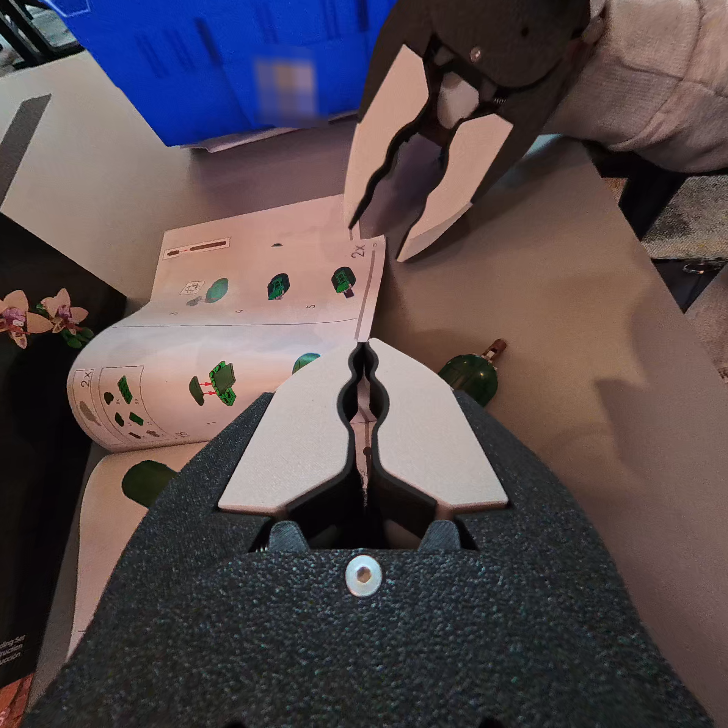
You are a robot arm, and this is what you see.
**Determine the distance from the spot at (x=535, y=389) to the spot at (x=275, y=606). Answer in centimeters. Return JSON.**
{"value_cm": 17.2}

**Which is more close to camera, the spot at (x=670, y=99) or the spot at (x=317, y=343)? Return JSON.**
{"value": "spot at (x=317, y=343)"}

**Judging by depth only, is the spot at (x=397, y=593) nearer to the viewer than the spot at (x=346, y=471)? Return JSON.**
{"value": true}

**Quick one: depth of the spot at (x=275, y=606) (centimeters)? Return JSON.**
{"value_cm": 4.6}

**Give me the range from the camera to the spot at (x=535, y=389). Answer in centimeters. Return JSON.**
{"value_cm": 17.6}

